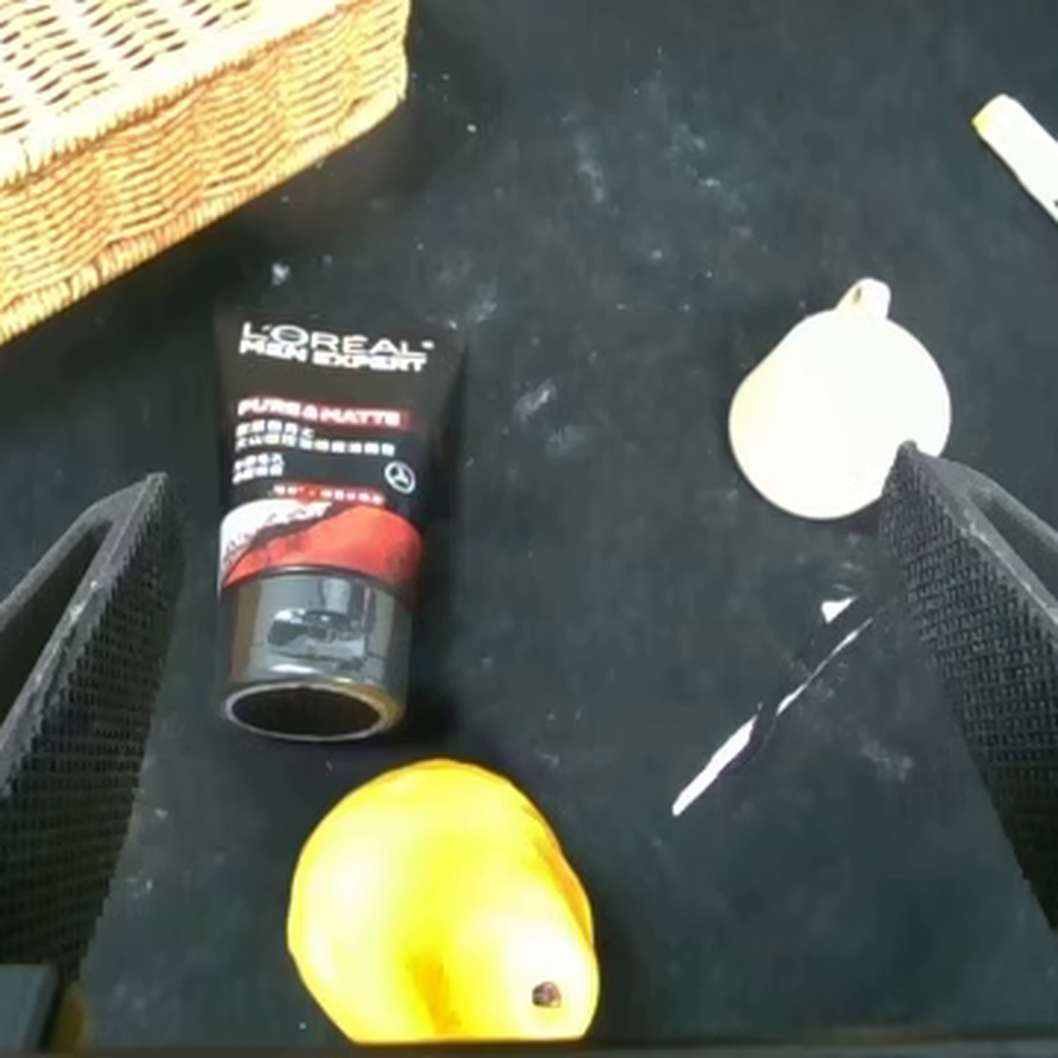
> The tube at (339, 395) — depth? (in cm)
Close to 26.9 centimetres.
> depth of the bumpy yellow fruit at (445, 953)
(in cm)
18.6 centimetres or so.
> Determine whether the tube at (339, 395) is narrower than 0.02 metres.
No.
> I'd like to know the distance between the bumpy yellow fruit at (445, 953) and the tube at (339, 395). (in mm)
I get 150 millimetres.
